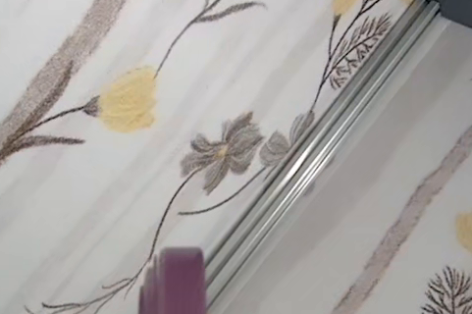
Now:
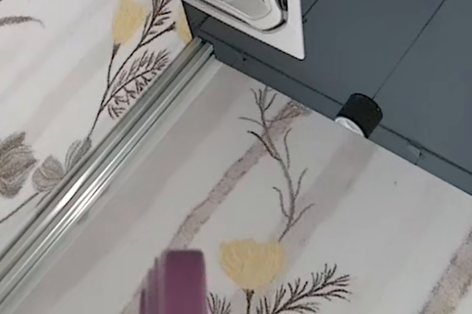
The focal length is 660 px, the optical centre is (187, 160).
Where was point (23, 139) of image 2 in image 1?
[250, 119]
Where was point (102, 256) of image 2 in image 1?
[332, 228]
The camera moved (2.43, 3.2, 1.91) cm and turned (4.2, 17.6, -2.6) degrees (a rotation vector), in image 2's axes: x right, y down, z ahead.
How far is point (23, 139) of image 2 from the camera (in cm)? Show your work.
Same point in image 1: (250, 119)
Lens distortion: small
With the camera's turn undone = (250, 119) rotated by (-4.2, -17.6, 2.6) degrees = (46, 166)
Disparity in y = 166 − 139 = 27 px
Pixels from centre = 166 − 160 = 6 px
Depth = (focal length × move down − pixels from centre × move ahead) ÷ disparity = (660 × 3.2 − 6 × 1.91) ÷ 27 = (2112 − 11.46) ÷ 27 = 2100.54 ÷ 27 = 77.8 cm
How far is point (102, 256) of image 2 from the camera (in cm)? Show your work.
Same point in image 1: (332, 228)
Lens distortion: small, but non-square pixels can throw off triangulation
Depth by eye ≈ 82.3 cm
